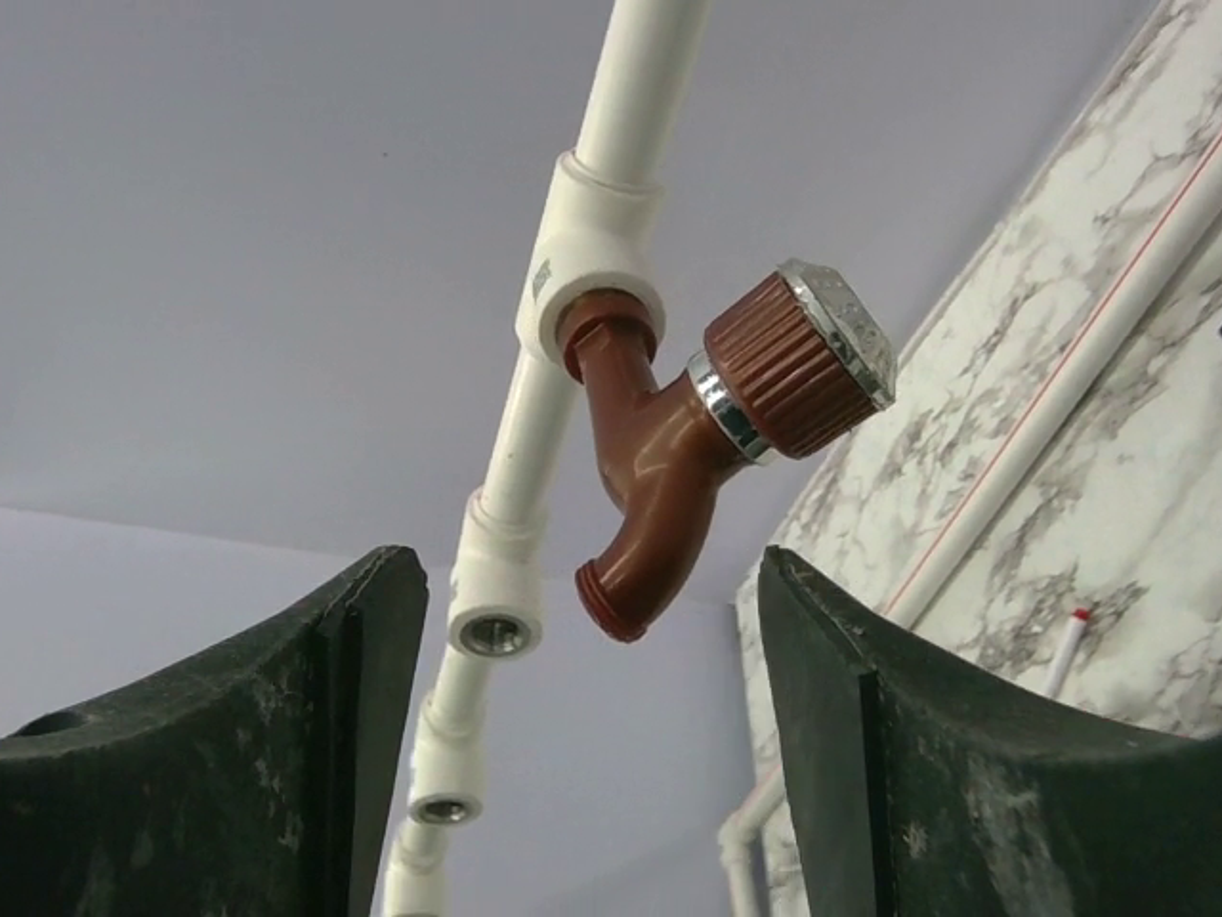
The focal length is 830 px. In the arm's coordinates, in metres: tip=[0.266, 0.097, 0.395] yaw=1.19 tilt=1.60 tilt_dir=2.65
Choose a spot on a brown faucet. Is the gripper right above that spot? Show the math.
Brown faucet: pixel (671, 449)
Where the gripper would land: right of the image
Error right in the image ≈ 0.001 m
Error up in the image ≈ 0.034 m
Image right, in the arm's axes = (cos(yaw), sin(yaw)) = (cos(1.19), sin(1.19)) = (0.372, 0.928)
Image up, in the arm's axes = (-sin(yaw), cos(yaw)) = (-0.928, 0.372)
Move = error right × image right + error up × image up = 0.001 × (0.372, 0.928) + 0.034 × (-0.928, 0.372) = (-0.031, 0.014) m
New position = tip + move = (0.266, 0.097) + (-0.031, 0.014) = (0.235, 0.111) m
Distance to move = √((-0.031)² + 0.014²) = 0.034 m
Lined up (within 0.02 m)? 0.034 ≥ 0.02, so no
